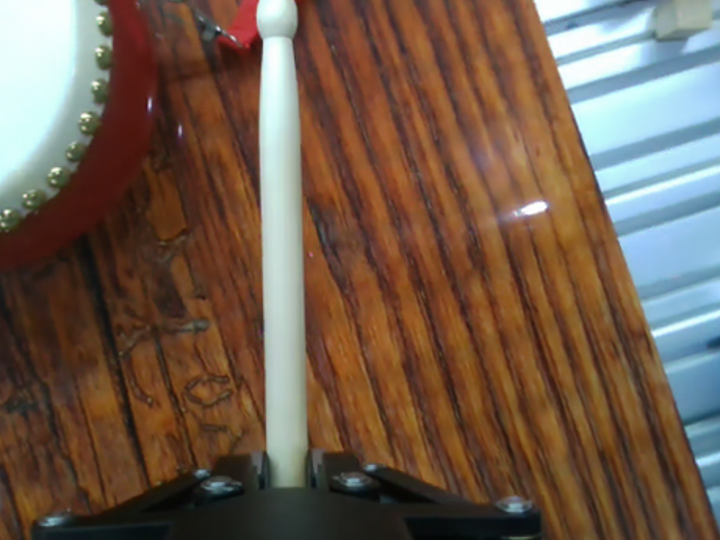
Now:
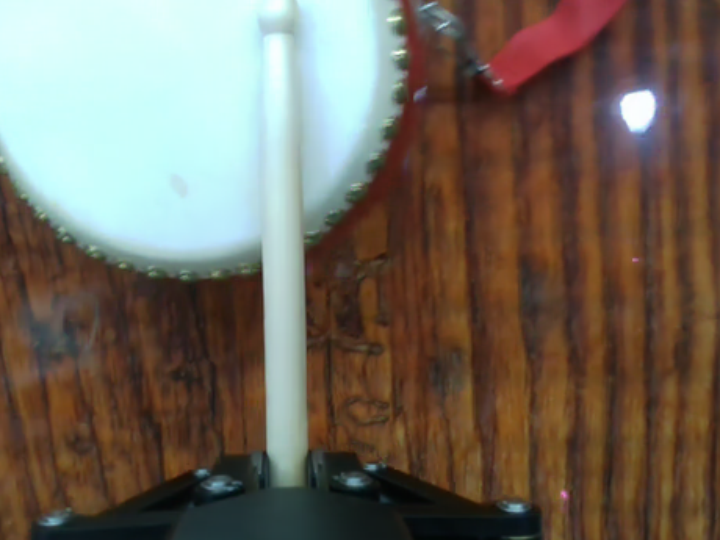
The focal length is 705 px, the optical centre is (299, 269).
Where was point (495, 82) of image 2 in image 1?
[230, 40]
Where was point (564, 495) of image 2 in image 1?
[417, 423]
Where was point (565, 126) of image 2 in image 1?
[310, 74]
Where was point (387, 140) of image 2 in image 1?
[101, 75]
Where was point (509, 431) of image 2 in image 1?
[348, 370]
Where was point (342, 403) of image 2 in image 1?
[183, 388]
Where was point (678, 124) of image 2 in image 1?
[406, 47]
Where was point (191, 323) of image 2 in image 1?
[12, 347]
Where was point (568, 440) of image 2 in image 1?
[404, 365]
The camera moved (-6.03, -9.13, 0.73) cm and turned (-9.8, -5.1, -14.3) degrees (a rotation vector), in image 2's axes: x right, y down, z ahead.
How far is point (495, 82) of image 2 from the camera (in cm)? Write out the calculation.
In image 1: (230, 40)
Lens distortion: small
With the camera's turn undone = (230, 40) rotated by (9.8, 5.1, 14.3) degrees = (368, -104)
Parallax in y = -104 - 82 = -186 px
Pixels from centre = -104 - 269 = -373 px
Depth = (focal length · move down - pixels from centre · move ahead) / parallax = (705 · (-9.13) - (-373) · 0.73) / (-186) = (-6436.65 - (-272.29)) / (-186) = -6164.36 / (-186) = 33.1 cm
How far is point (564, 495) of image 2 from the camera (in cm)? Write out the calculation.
In image 1: (417, 423)
Lens distortion: small
With the camera's turn undone = (417, 423) rotated by (9.8, 5.1, 14.3) degrees = (451, 334)
Parallax in y = 334 - 495 = -161 px
Pixels from centre = 334 - 269 = 65 px
Depth = (focal length · move down - pixels from centre · move ahead) / parallax = (705 · (-9.13) - 65 · 0.73) / (-161) = (-6436.65 - 47.45) / (-161) = -6484.1 / (-161) = 40.3 cm
